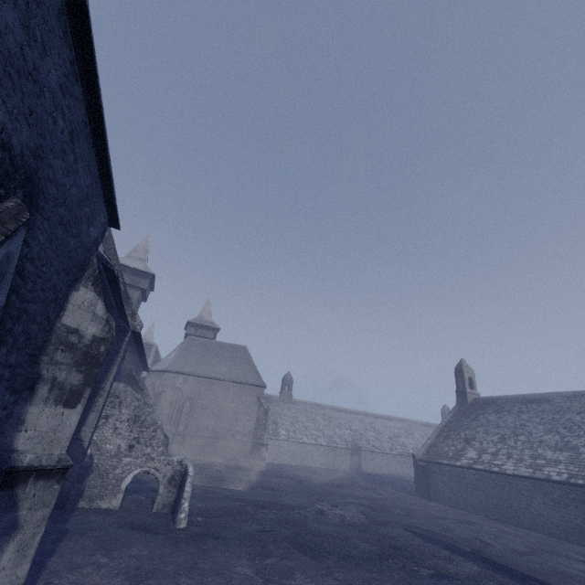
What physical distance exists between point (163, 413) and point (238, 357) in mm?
9084

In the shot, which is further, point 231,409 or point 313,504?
point 231,409

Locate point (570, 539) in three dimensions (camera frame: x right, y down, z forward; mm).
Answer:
(15433, 13710, 16219)

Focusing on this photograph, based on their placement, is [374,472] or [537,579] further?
[374,472]

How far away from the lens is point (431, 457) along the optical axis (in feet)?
84.0

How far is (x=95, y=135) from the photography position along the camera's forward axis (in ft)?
16.4

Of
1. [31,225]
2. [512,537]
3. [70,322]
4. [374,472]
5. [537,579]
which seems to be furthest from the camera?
[374,472]

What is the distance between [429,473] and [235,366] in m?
20.6

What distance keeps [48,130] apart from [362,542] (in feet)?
50.2

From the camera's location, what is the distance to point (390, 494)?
81.5 ft

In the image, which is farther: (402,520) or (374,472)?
(374,472)

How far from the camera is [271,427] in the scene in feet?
135

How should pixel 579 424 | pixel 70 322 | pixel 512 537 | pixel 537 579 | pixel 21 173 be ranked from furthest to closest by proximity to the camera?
pixel 579 424 > pixel 512 537 > pixel 537 579 > pixel 70 322 > pixel 21 173

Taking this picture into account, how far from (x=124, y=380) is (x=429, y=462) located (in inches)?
987

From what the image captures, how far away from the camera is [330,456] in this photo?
137ft

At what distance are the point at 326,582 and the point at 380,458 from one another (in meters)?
42.7

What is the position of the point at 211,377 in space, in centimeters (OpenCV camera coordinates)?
(-813, 859, 2939)

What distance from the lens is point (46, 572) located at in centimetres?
655

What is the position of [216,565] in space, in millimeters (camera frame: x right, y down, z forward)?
(-2076, 7422, 7957)

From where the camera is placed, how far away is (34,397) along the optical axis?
5.32m

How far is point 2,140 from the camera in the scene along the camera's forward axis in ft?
10.1

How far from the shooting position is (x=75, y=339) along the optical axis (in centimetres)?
606

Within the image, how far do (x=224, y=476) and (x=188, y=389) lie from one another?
9.12 metres
